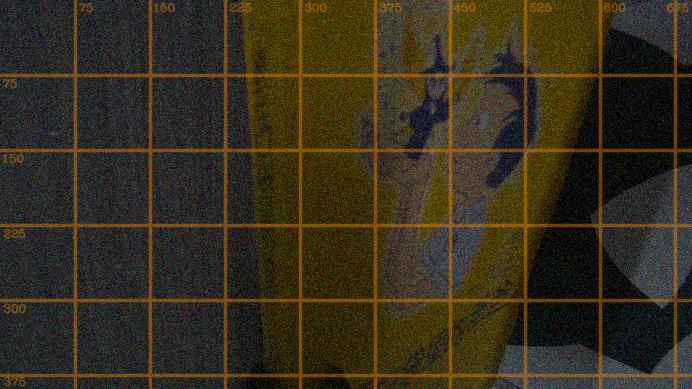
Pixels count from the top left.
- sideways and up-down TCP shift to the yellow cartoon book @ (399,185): Right 3.0 centimeters / up 5.8 centimeters
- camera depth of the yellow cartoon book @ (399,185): 8.6 centimeters
